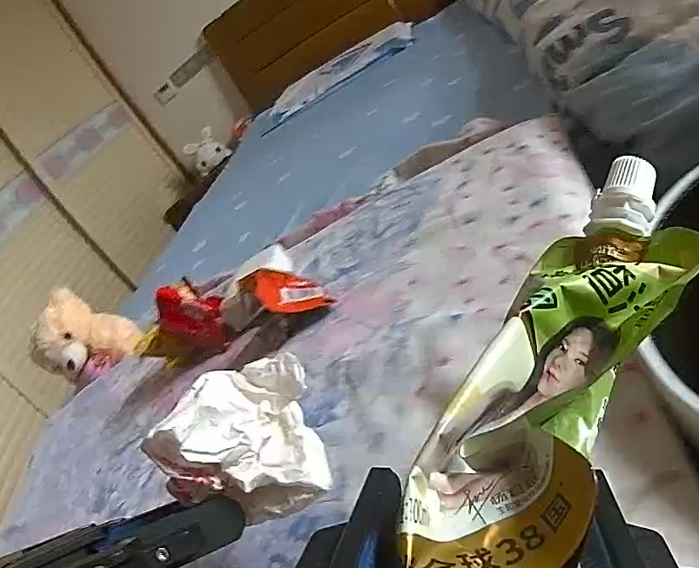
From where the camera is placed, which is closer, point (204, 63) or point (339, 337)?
point (339, 337)

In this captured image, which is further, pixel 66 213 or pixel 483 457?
pixel 66 213

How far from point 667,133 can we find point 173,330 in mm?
437

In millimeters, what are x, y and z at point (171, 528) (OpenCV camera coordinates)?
(-68, 82, 169)

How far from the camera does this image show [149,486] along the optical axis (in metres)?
0.384

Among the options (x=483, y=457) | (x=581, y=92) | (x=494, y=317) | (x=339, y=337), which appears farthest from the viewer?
(x=581, y=92)

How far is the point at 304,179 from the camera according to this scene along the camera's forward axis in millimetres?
1116

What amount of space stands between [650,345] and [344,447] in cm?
16.0

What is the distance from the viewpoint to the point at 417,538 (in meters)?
0.093

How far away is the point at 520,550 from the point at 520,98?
78.0 centimetres

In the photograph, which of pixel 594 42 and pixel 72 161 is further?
pixel 72 161

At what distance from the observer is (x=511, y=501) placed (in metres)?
0.095

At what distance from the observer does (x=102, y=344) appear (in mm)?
765

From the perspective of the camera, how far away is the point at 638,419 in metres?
0.168

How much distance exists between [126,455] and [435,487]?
0.446m

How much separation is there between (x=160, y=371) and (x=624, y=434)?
0.497m

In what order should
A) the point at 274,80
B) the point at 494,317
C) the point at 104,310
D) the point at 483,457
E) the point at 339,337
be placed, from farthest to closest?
1. the point at 274,80
2. the point at 104,310
3. the point at 339,337
4. the point at 494,317
5. the point at 483,457

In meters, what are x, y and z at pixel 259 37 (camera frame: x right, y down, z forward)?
(-0.464, -1.125, 2.276)

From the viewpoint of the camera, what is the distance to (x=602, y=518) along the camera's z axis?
0.084 metres

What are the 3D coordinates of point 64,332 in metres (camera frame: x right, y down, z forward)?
(-0.439, 0.059, 0.732)

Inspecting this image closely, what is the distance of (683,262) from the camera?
0.115 meters

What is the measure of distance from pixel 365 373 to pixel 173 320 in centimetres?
24.0

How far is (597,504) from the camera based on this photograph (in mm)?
87
